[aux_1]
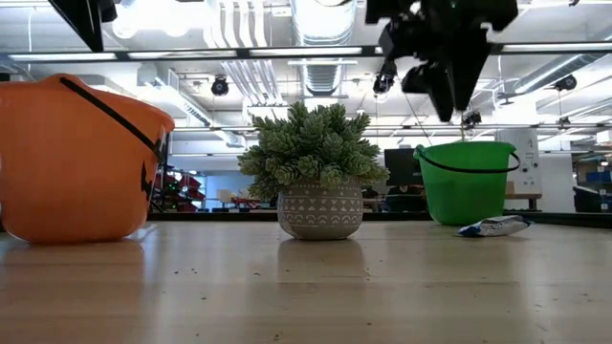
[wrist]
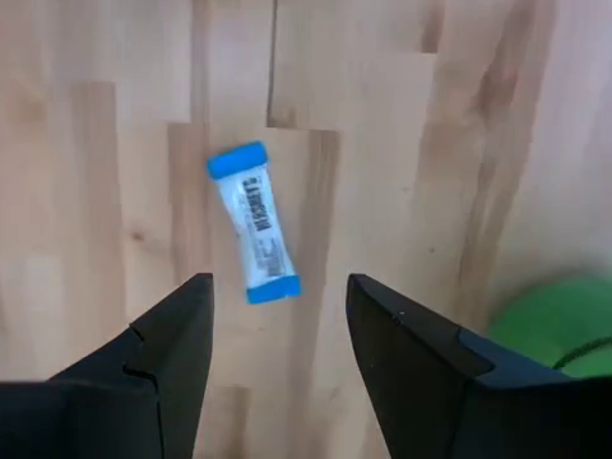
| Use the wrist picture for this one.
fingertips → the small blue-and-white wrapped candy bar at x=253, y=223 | 133 mm |
